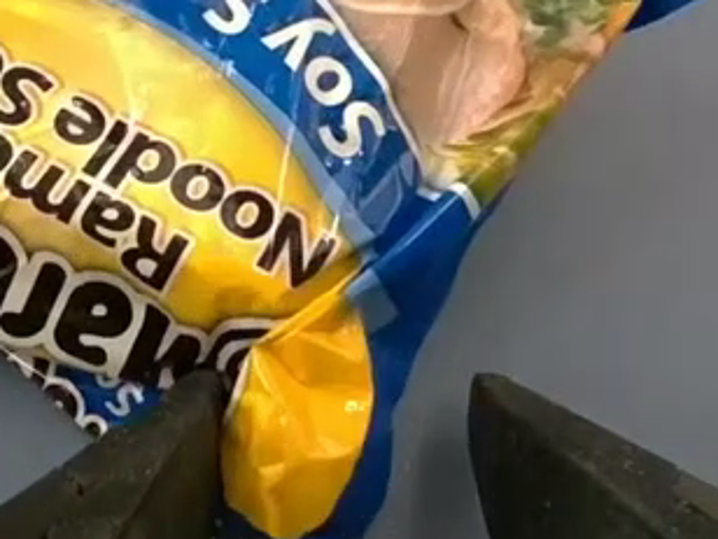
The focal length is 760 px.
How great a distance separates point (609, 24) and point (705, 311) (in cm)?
4.9

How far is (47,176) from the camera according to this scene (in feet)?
0.312

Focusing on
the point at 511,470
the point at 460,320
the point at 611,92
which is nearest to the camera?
the point at 511,470

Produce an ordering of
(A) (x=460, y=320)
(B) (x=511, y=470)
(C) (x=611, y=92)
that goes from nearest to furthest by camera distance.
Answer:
(B) (x=511, y=470) → (A) (x=460, y=320) → (C) (x=611, y=92)

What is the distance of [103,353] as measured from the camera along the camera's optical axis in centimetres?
9.6

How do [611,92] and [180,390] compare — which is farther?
[611,92]

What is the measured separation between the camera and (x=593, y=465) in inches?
3.08

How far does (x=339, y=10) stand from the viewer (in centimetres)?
10.3

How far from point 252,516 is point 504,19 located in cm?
7.4

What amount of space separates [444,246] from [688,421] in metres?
0.048

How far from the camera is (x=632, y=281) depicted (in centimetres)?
12.7

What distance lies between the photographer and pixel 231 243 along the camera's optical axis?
0.096m

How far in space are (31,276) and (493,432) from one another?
0.205 ft

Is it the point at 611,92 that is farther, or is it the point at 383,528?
the point at 611,92

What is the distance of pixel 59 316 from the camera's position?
95 millimetres

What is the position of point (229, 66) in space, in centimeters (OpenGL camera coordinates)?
(-1.8, 2.7, -10.0)

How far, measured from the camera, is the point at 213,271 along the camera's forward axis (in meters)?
0.096

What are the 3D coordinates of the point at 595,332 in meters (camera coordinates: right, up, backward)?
(0.036, -0.010, -0.121)

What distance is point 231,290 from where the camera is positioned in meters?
0.096

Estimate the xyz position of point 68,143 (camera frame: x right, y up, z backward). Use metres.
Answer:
(-0.038, 0.017, -0.096)

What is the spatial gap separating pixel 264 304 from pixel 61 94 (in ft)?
0.128

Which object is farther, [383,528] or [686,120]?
[686,120]

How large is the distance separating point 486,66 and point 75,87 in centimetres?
5.6
